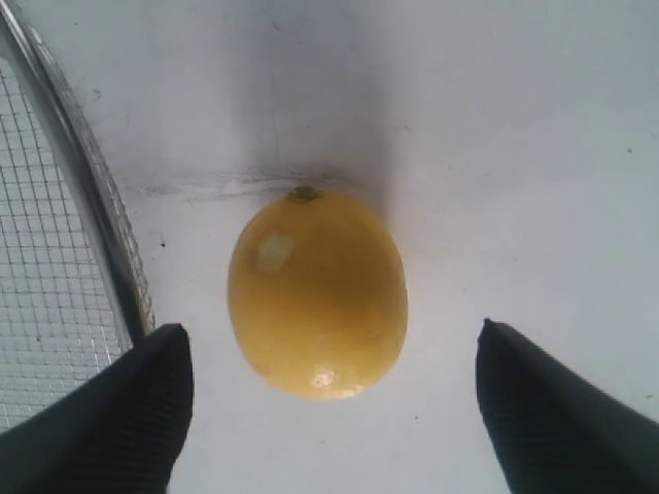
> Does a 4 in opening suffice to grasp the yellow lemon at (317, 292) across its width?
Yep.
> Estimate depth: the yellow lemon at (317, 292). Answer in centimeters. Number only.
13.1
